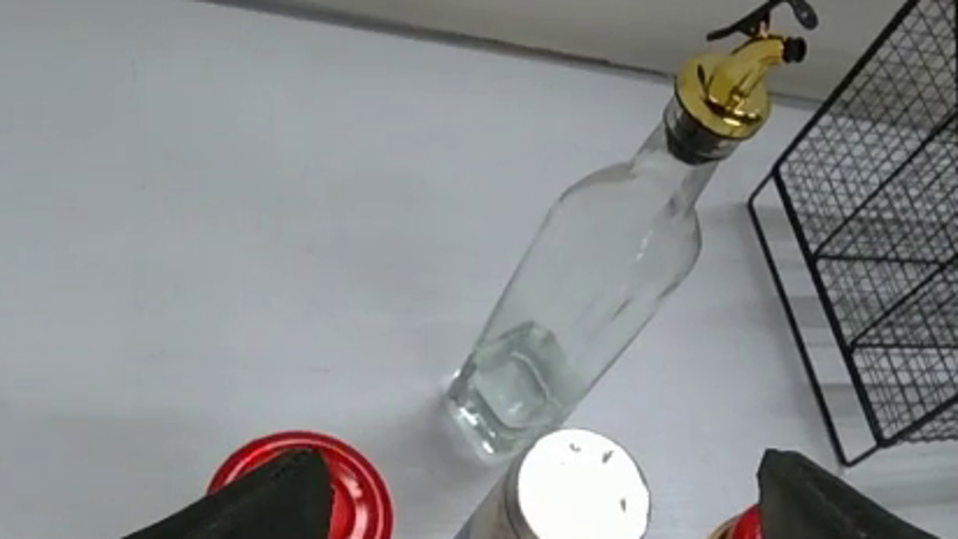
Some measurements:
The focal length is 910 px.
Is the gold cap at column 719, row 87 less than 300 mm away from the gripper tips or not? yep
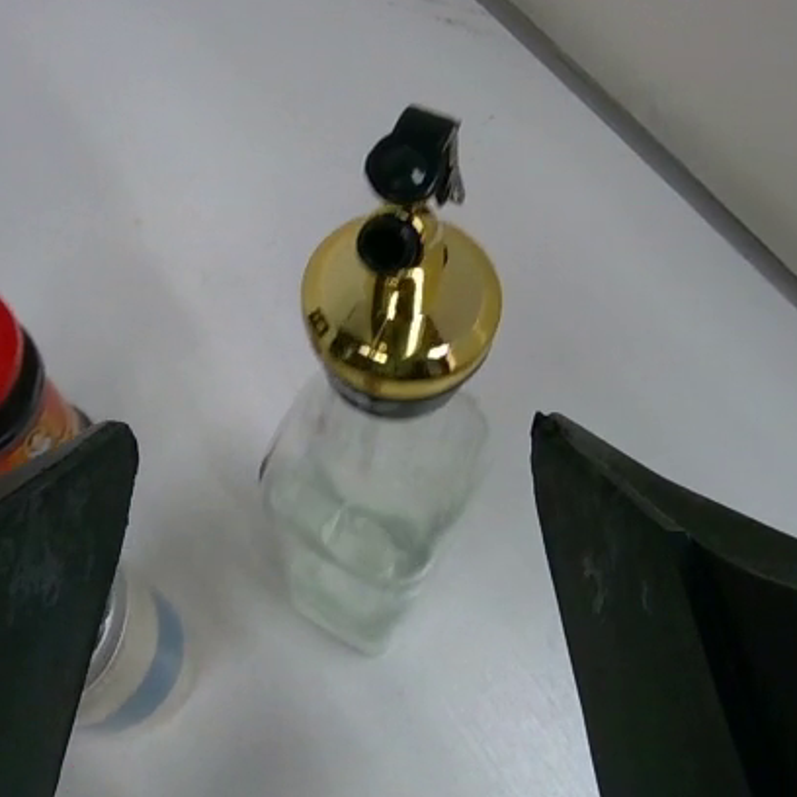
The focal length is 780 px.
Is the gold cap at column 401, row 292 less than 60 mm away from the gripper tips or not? yep
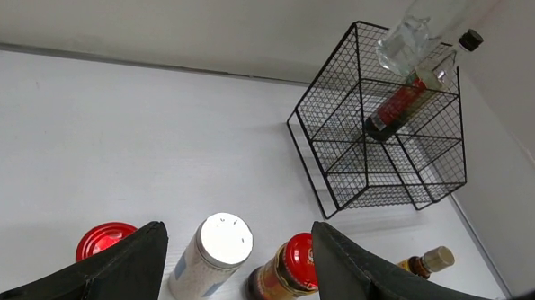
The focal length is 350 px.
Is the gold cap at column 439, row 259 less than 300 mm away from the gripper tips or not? nope
